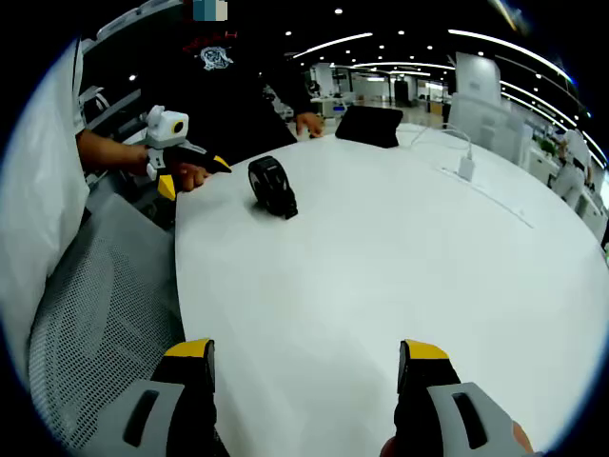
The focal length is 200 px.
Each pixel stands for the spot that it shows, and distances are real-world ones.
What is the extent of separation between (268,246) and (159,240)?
222 mm

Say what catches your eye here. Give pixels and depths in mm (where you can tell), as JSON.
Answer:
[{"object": "mesh chair", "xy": [105, 305]}, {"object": "tape measure", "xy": [272, 185], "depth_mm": 301}]

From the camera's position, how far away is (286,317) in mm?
187

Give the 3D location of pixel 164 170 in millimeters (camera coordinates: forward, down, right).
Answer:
(258, -118, -236)

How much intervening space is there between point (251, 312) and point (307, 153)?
0.506m

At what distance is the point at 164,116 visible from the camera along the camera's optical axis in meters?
0.229

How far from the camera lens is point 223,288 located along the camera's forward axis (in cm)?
22.9

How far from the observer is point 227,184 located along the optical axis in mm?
500

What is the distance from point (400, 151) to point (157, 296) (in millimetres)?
649

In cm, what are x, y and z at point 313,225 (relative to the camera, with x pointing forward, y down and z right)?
(29.8, -2.5, 1.0)

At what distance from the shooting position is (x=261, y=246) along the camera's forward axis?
282 millimetres

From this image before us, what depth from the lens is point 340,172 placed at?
1.392ft

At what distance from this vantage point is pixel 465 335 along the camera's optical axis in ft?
0.424

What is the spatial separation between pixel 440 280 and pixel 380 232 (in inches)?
4.13

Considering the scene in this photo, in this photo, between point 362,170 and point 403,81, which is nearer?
point 362,170

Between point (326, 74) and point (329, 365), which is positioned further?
point (326, 74)

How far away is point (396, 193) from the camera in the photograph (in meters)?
0.328

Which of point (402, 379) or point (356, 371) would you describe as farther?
point (356, 371)
